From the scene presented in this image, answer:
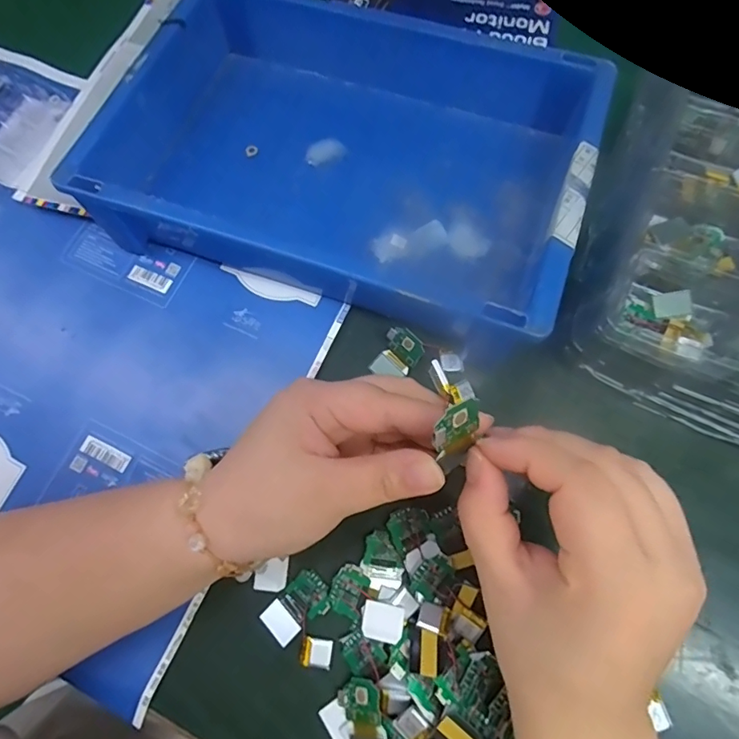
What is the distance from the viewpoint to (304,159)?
35.3cm

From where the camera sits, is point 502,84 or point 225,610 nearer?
point 225,610

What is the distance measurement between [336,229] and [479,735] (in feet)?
0.98

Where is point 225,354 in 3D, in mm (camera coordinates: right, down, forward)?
(-95, -10, 319)

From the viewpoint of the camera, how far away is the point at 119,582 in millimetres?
221

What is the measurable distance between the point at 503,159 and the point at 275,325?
0.21 m

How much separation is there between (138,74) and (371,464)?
306mm

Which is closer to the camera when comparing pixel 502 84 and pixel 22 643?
pixel 22 643

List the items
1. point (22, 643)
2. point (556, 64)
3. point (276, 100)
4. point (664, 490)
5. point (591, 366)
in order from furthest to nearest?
1. point (276, 100)
2. point (556, 64)
3. point (591, 366)
4. point (22, 643)
5. point (664, 490)

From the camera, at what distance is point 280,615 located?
0.915 feet

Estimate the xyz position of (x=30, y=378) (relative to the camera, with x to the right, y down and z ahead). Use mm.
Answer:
(-229, 6, 323)

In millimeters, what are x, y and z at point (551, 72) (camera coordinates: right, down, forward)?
(122, -200, 323)

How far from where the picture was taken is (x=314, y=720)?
268 millimetres

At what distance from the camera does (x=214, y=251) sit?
1.132 ft

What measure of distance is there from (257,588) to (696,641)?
0.24m

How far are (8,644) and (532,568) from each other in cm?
22.8

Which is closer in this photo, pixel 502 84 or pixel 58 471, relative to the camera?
pixel 58 471

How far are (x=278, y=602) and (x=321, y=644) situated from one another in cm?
3.3

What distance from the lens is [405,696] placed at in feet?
0.86

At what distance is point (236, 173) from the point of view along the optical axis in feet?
1.13

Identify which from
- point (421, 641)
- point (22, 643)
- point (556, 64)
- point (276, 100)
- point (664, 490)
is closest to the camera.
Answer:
point (664, 490)

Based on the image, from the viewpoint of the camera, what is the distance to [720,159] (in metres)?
0.31

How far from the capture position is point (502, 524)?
19.6cm
